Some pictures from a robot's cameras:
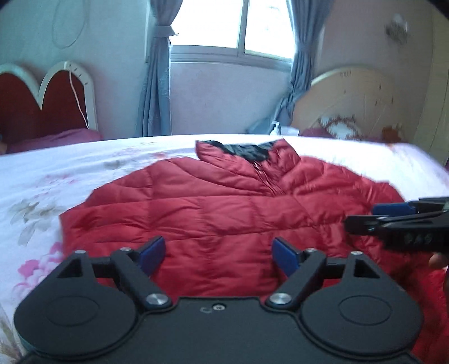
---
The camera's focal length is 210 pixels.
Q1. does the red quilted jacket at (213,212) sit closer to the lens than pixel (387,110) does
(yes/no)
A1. yes

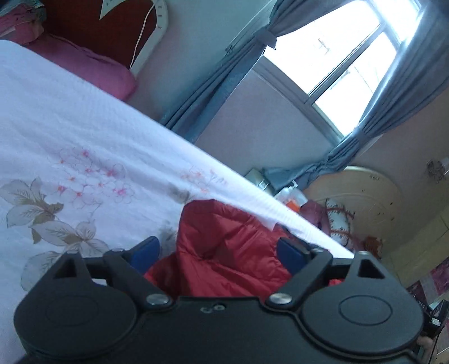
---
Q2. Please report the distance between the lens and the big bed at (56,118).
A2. 174mm

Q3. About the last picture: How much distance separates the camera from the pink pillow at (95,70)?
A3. 731mm

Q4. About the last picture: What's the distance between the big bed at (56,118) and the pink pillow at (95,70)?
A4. 825mm

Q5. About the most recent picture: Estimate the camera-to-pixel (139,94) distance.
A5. 1014mm

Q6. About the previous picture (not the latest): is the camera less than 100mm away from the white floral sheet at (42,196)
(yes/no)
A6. no

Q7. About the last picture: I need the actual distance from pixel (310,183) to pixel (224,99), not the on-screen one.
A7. 769mm

